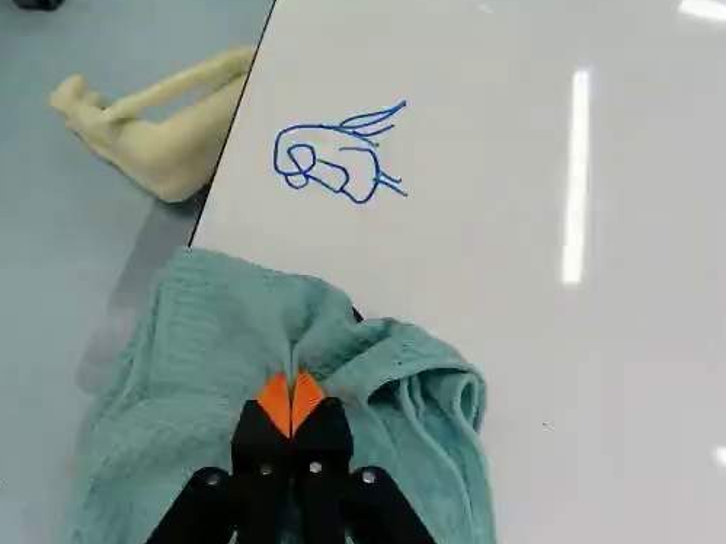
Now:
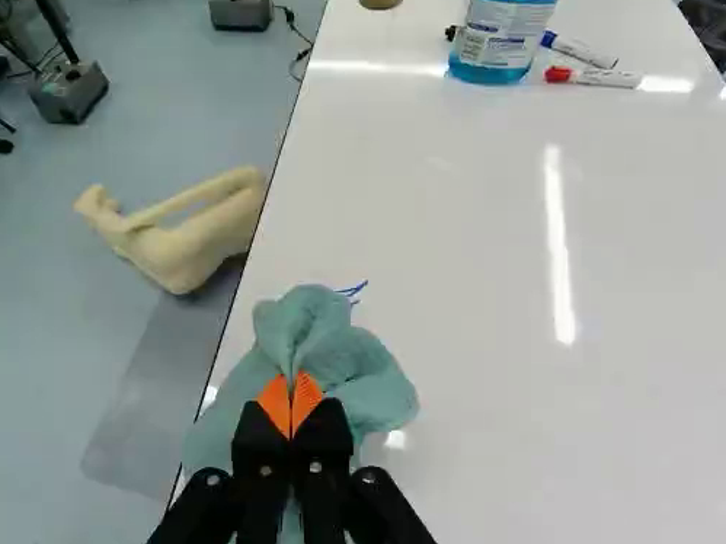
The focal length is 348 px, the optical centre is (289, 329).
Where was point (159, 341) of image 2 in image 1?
[151, 253]
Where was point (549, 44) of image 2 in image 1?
out of view
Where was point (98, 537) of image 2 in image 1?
[95, 446]
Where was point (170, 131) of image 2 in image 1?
[159, 15]
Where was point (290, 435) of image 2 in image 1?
on the gripper
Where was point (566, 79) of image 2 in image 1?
out of view
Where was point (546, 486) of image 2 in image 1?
[636, 335]
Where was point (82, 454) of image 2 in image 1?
[75, 367]
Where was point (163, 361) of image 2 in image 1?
[156, 275]
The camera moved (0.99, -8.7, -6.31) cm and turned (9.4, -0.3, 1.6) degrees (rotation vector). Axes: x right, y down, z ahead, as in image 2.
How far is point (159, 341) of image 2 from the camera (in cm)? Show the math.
Same point in image 1: (151, 253)
Lens distortion: small
Without the rotation = (151, 253) rotated by (-9.4, 0.3, -1.6) degrees = (155, 315)
Shift in y = 315 - 341 = -26 px
Pixels from centre = 315 - 329 = -14 px
Depth = (focal length * move down - pixels from centre * move ahead) / shift = (348 * (-8.7) - (-14) * (-6.31)) / (-26) = (-3027.6 - 88.34) / (-26) = -3115.94 / (-26) = 119.8 cm
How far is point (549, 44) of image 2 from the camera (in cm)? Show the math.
Same point in image 1: out of view, so can't triangulate
Depth ≈ 50.5 cm
